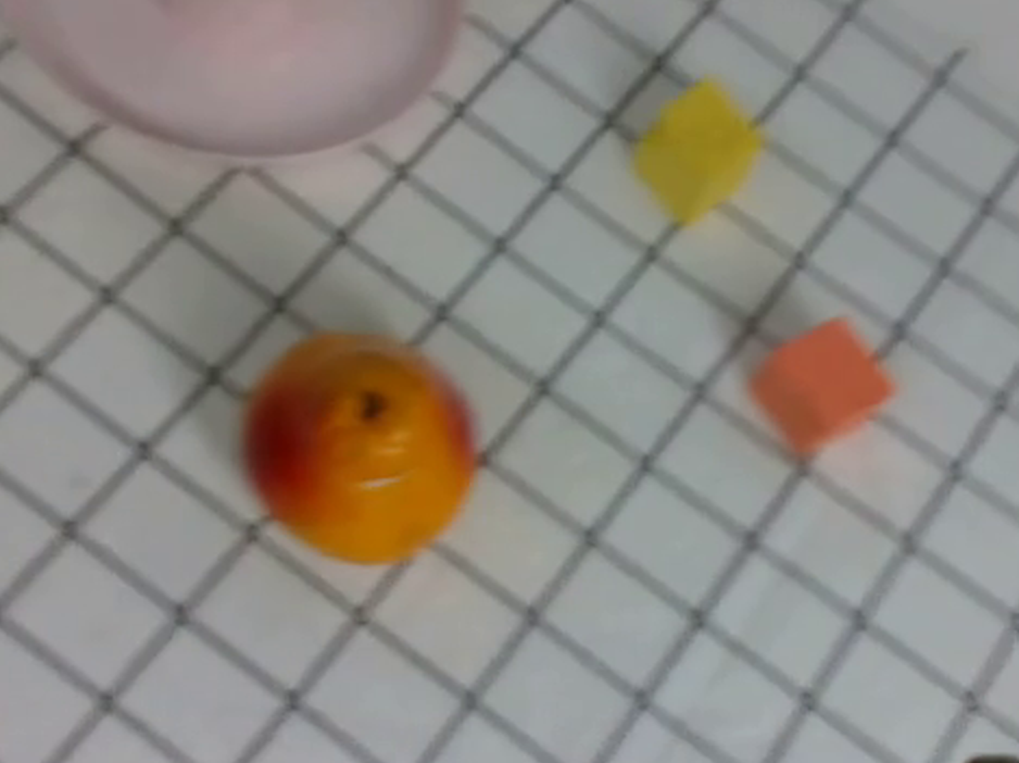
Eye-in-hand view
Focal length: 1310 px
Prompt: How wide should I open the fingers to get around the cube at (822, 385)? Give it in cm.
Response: Roughly 4.2 cm

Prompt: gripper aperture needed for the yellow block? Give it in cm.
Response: Roughly 4.2 cm

